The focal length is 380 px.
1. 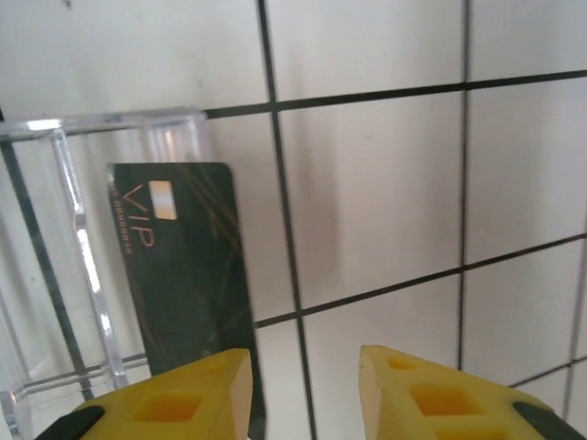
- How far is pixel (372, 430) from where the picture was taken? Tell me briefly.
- Close to 7.7 centimeters.
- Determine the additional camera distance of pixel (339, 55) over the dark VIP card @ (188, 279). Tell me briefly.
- Just about 5.6 centimeters.
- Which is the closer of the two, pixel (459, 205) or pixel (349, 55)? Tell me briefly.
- Looks like pixel (349, 55).
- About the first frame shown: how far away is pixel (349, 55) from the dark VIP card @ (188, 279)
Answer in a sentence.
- My estimate is 11.9 centimeters.
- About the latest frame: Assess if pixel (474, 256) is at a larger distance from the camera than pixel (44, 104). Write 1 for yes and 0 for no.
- 1
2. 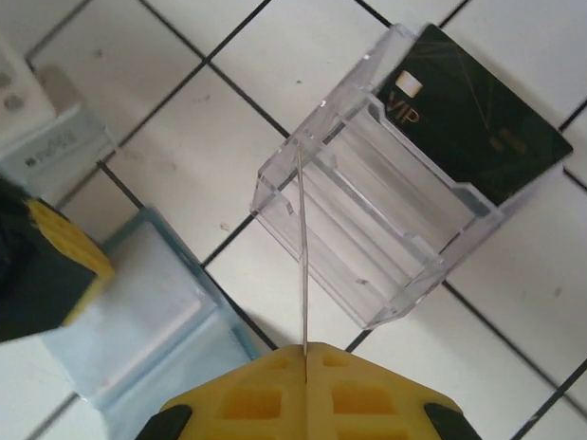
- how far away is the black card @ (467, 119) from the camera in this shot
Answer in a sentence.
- I'd say 17.4 centimeters.
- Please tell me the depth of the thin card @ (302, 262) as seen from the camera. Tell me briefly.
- 23.1 centimeters or so.
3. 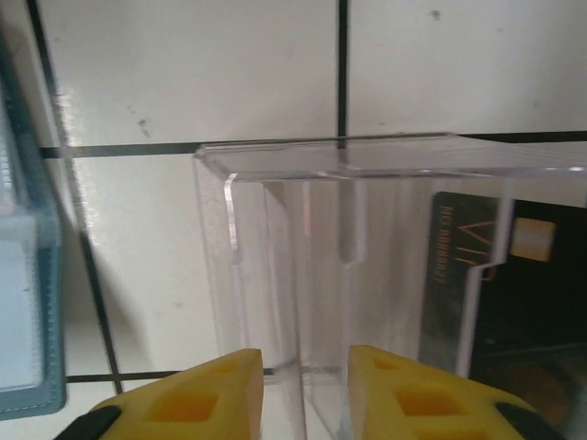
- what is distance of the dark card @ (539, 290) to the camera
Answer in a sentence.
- Its depth is about 9.8 centimeters.
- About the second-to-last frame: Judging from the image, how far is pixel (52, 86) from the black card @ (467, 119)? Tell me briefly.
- 17.4 centimeters
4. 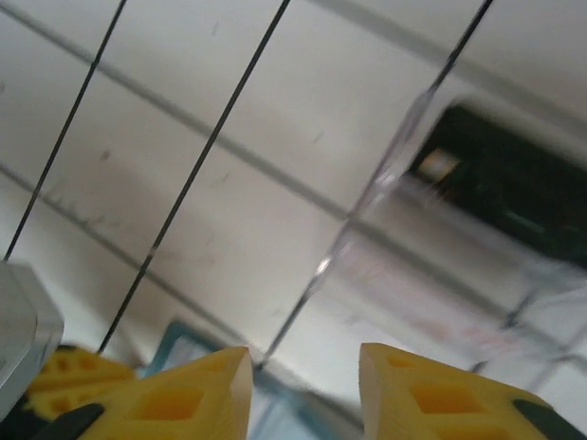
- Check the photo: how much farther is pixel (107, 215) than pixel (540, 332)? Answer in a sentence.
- Depth difference is 5.9 centimeters.
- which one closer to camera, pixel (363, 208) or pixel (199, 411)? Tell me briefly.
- Pixel (199, 411), it seems.
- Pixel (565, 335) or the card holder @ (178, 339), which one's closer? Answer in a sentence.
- Pretty sure it's pixel (565, 335).
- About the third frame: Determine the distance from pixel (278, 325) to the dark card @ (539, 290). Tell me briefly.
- Roughly 9.7 centimeters in a straight line.
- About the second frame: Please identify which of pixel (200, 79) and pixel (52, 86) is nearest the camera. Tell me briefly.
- Pixel (52, 86), by the look of it.
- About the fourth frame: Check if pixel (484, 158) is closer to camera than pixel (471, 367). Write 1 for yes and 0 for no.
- 1
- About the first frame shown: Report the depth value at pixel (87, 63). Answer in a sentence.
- The depth is 13.5 centimeters.
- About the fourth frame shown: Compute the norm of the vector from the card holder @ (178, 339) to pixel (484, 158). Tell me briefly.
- Estimated: 20.5 centimeters.
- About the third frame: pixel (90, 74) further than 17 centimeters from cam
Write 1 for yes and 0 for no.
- 0
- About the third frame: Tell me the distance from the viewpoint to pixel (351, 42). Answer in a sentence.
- The depth is 12.7 centimeters.
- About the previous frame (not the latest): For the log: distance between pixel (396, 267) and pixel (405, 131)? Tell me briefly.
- About 5.1 centimeters, straight-line.
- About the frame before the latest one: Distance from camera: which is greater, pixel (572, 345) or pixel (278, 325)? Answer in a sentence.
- Pixel (278, 325), it's more distant.
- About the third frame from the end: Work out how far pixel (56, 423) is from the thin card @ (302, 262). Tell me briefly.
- Just about 18.4 centimeters.
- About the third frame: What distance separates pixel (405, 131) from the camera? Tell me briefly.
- 13.6 centimeters.
